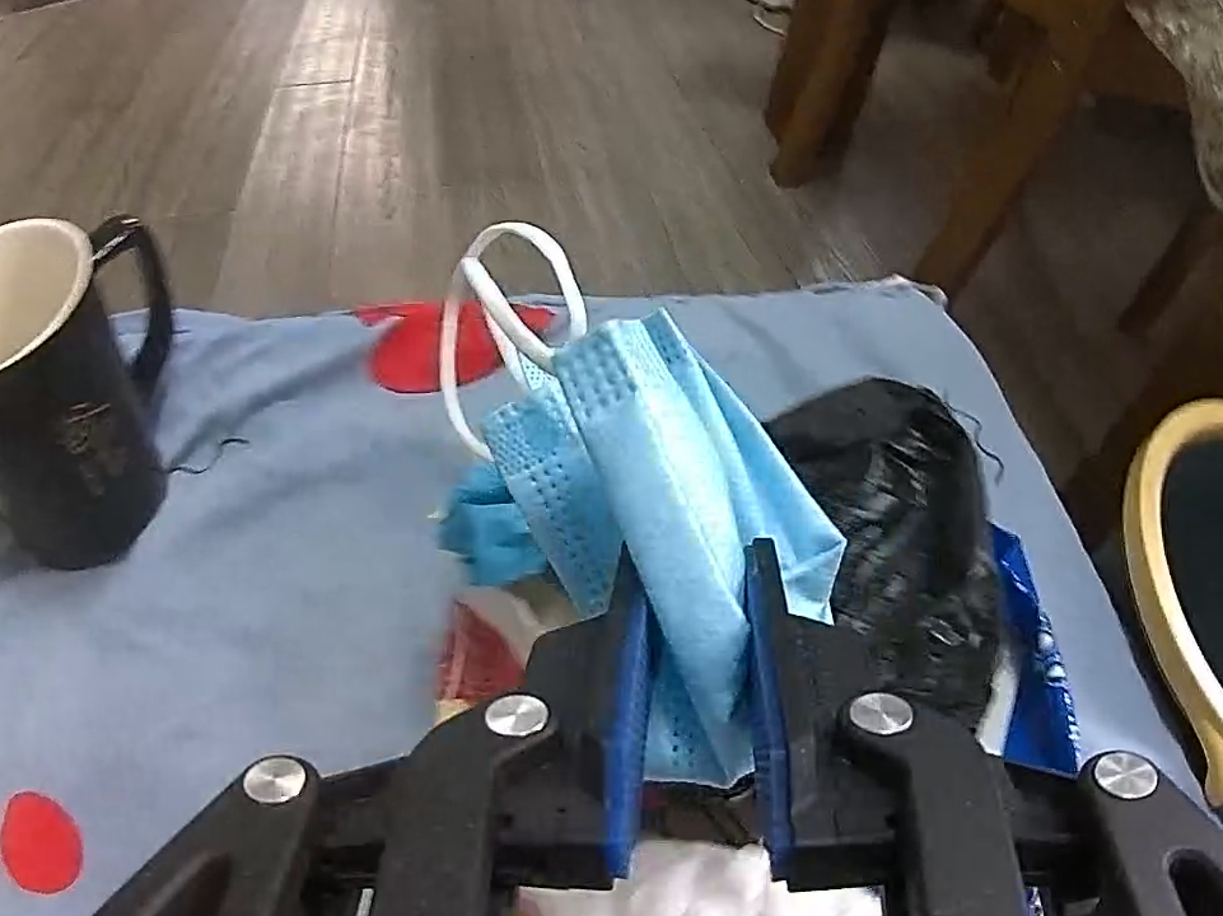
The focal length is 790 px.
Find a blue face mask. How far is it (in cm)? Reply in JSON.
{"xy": [628, 445], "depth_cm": 10.8}
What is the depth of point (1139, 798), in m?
0.06
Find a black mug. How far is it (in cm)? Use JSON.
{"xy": [75, 428], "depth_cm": 20.0}
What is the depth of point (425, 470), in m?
0.30
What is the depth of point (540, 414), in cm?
11.8
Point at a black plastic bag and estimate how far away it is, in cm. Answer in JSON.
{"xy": [882, 451], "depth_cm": 21.6}
